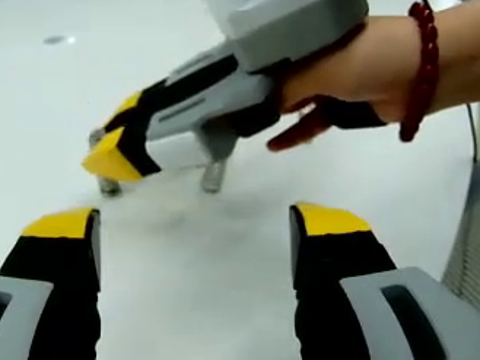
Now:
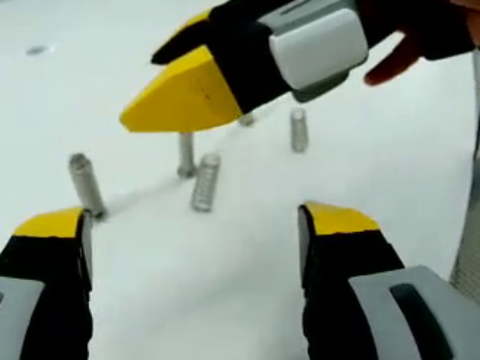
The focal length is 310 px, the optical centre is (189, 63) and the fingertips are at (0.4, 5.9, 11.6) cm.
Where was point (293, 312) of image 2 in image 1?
[287, 311]
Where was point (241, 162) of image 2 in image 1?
[244, 156]
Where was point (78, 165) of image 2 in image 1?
[94, 141]
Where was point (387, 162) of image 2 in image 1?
[384, 162]
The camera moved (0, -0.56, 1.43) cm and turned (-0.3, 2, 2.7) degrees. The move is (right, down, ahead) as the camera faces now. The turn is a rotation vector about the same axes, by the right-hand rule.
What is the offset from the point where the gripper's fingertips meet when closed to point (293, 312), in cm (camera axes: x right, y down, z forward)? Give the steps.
Match in image 1: (287, 311)
Lens distortion: too large to triangulate
Estimated depth ≈ 12.7 cm
Right of the camera ≈ 6.0 cm
Down from the camera ≈ 14.3 cm
Offset = (right, down, depth) - fingertips = (6.0, 14.3, 12.7) - (0.4, 5.9, 11.6) = (5.6, 8.4, 1.1) cm
Between the fingers? no
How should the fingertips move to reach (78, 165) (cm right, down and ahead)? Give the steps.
Match in image 1: (94, 141)
Lens distortion: too large to triangulate
Estimated depth ≈ 17.3 cm
Right of the camera ≈ -6.8 cm
Down from the camera ≈ 6.2 cm
Offset = (right, down, depth) - fingertips = (-6.8, 6.2, 17.3) - (0.4, 5.9, 11.6) = (-7.2, 0.3, 5.7) cm
Between the fingers? no
